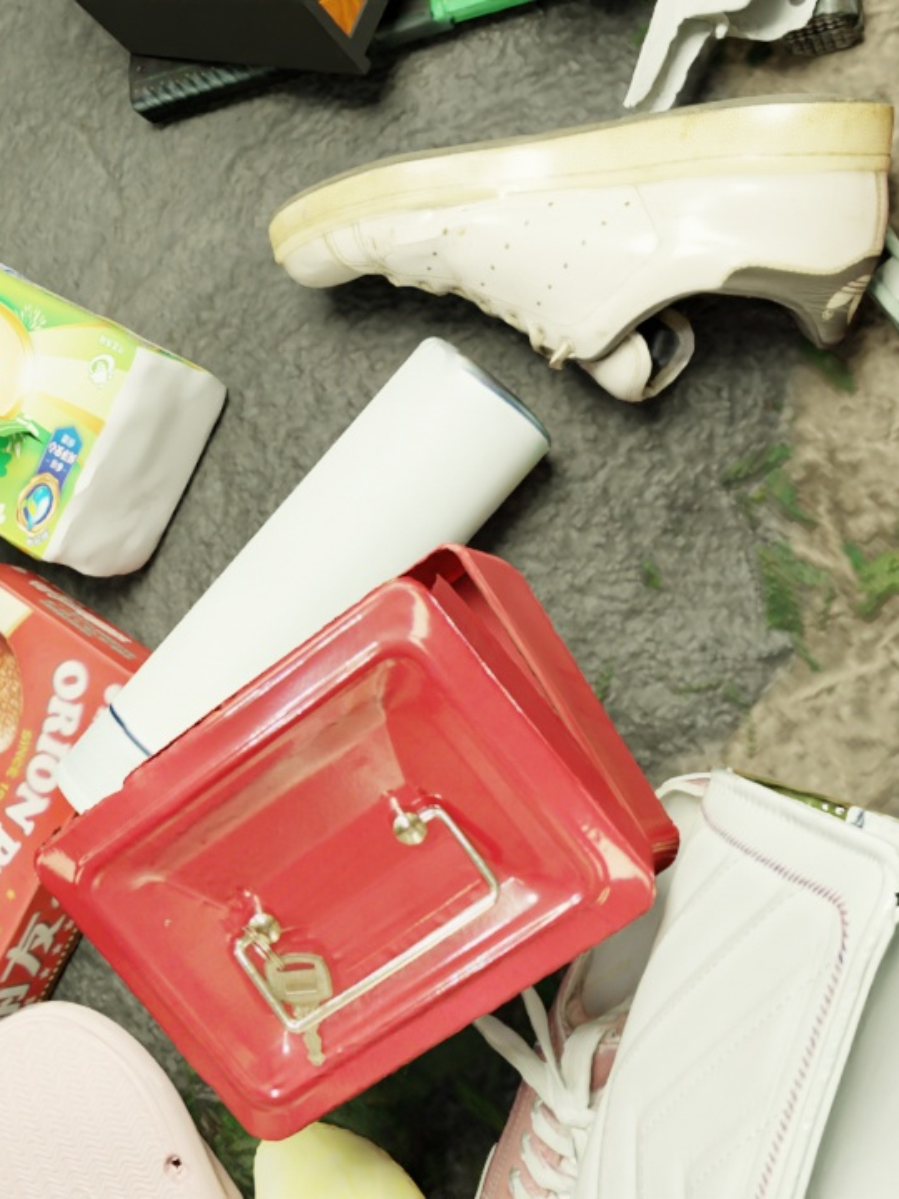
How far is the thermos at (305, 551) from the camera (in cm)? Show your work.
Opposite edges: (473, 361), (81, 812)
Actual size parallel to the image plane ≈ 23.6 cm
Apparent size = √((473 - 81)² + (812 - 361)²) = 598 px
Focal length ≈ 1530 px
Depth = focal length · actual size / apparent size = 1530 · 23.6 / 598 = 60.4 cm
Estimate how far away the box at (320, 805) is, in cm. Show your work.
Opposite edges: (132, 993), (593, 687)
Actual size parallel to the image plane ≈ 18.0 cm
Apparent size = √((593 - 132)² + (993 - 687)²) = 553 px
Depth = focal length · actual size / apparent size = 1530 · 18.0 / 553 = 49.8 cm
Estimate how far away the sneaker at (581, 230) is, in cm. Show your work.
Opposite edges: (269, 250), (893, 143)
Actual size parallel to the image plane ≈ 24.2 cm
Apparent size = √((893 - 269)² + (250 - 143)²) = 633 px
Depth = focal length · actual size / apparent size = 1530 · 24.2 / 633 = 58.5 cm
